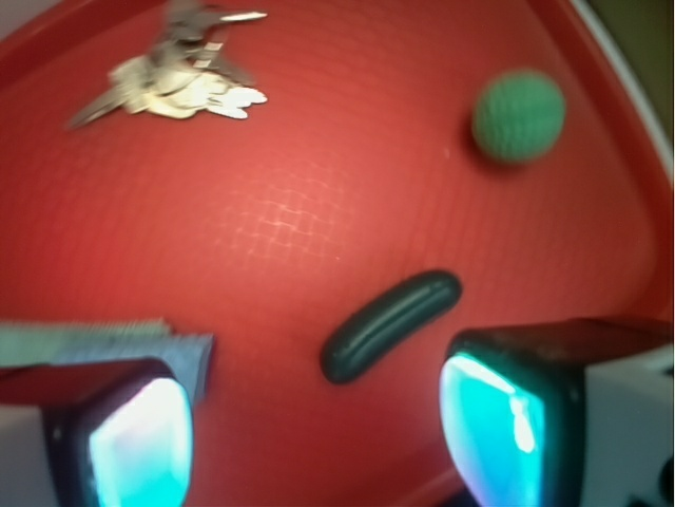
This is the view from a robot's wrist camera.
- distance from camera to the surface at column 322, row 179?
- Around 174 mm.
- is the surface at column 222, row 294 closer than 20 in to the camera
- yes
